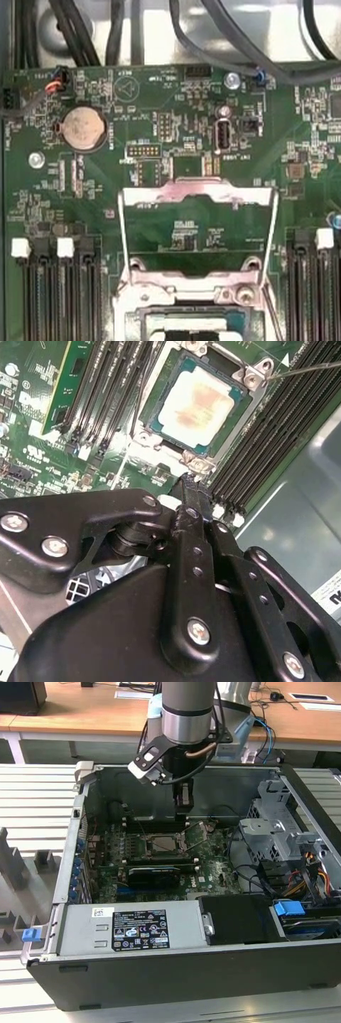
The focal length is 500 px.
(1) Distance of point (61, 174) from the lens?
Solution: roughly 24 cm
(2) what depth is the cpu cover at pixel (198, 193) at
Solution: roughly 23 cm
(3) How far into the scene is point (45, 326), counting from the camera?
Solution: roughly 23 cm
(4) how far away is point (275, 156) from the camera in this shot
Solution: roughly 23 cm
